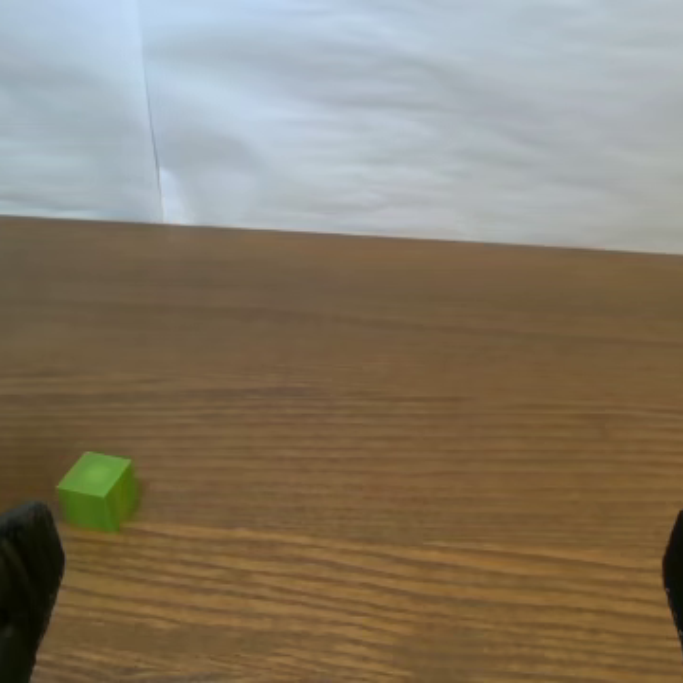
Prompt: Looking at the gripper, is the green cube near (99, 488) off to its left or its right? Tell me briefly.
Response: Relative to the gripper, the green cube near (99, 488) is on the left.

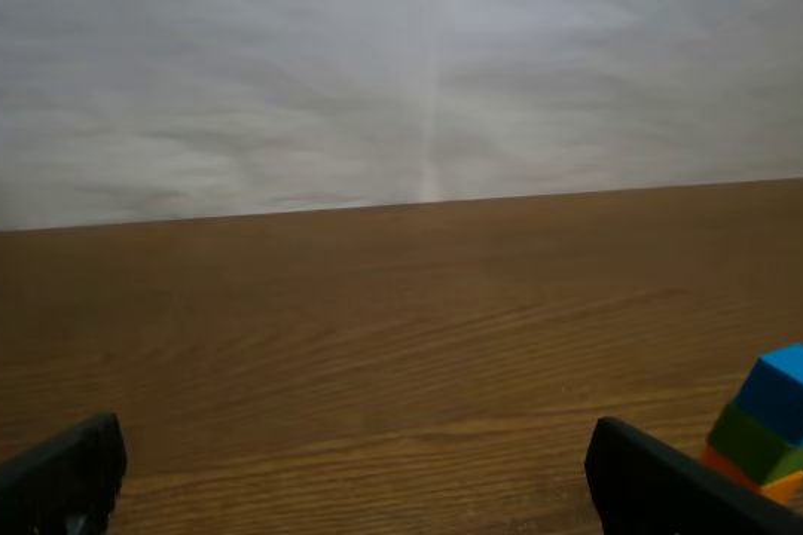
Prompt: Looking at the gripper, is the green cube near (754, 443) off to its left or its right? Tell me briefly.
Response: Relative to the gripper, the green cube near (754, 443) is on the right.

